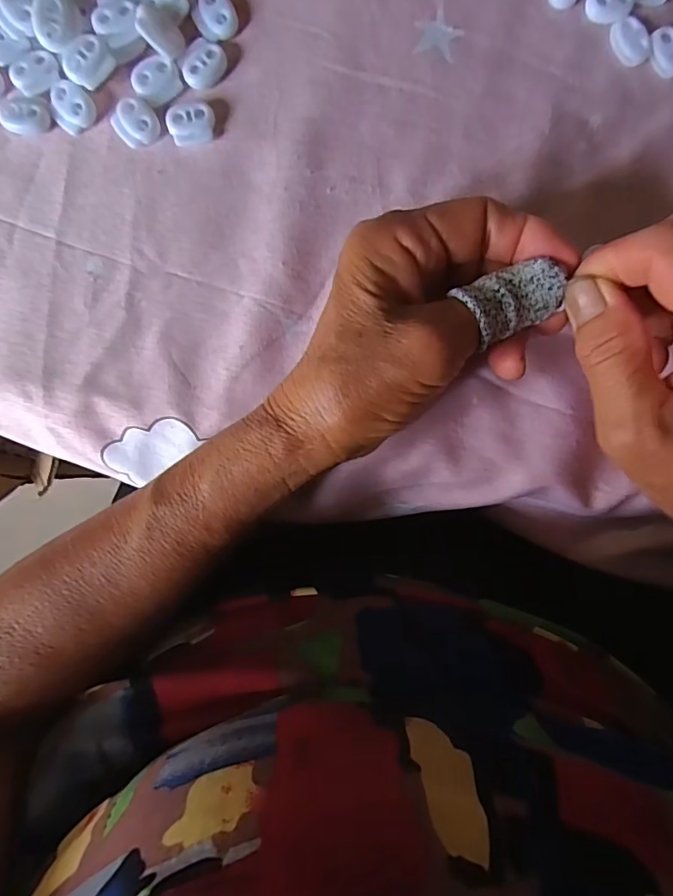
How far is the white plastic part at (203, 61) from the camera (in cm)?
23.7
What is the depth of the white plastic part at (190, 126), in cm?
23.6
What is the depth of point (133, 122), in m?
0.233
